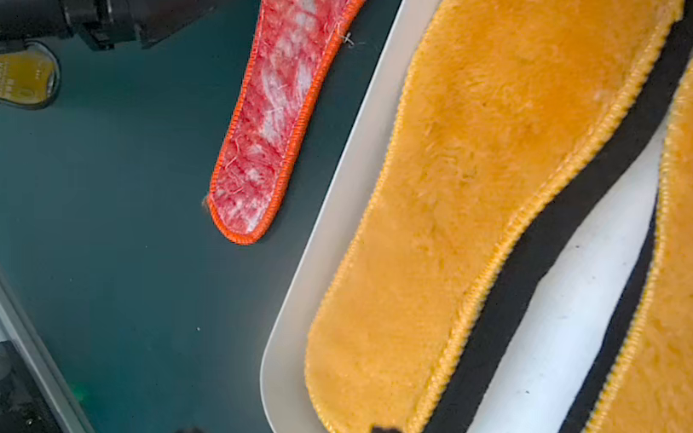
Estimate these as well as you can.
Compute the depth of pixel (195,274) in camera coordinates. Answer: 36.0 cm or so.
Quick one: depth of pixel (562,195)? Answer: 20.9 cm, roughly.
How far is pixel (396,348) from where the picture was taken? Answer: Close to 24.5 cm.
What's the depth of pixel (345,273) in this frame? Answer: The camera is 25.8 cm from pixel (345,273).
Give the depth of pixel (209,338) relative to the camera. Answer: Roughly 35.0 cm.
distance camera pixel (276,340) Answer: Looks like 27.1 cm.
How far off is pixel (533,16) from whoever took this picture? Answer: Maybe 21.2 cm.
